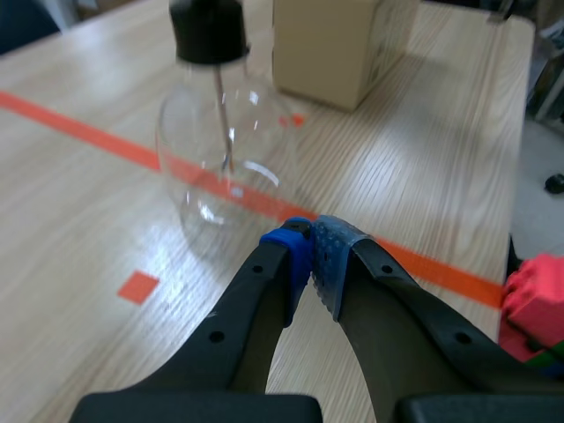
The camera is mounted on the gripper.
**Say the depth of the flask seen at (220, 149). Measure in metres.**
About 0.206 m

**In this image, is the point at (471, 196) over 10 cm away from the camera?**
Yes

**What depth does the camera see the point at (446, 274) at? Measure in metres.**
About 0.229 m

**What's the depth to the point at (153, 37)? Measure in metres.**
About 0.472 m

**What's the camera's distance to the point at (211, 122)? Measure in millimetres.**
About 194 mm

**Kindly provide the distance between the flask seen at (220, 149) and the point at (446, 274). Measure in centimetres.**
About 16.7 cm

